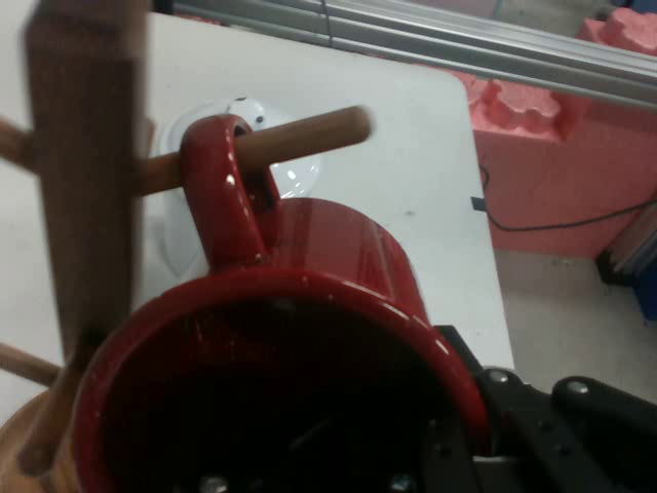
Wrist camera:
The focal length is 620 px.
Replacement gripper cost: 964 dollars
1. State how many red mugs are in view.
There is one red mug.
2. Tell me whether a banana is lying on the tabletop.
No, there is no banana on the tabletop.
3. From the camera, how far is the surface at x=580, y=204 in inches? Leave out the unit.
51.6
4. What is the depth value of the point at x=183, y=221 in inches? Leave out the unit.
16.7
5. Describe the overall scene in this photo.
A red mug hangs by its handle from a peg of a wooden rack, with dark gripper parts at the bottom of the view. Behind it is a white tabletop with a shiny white object on it. A metal rail, a pinkish-red block-like object and a dark cable are in the background.
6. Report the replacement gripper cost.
964 dollars
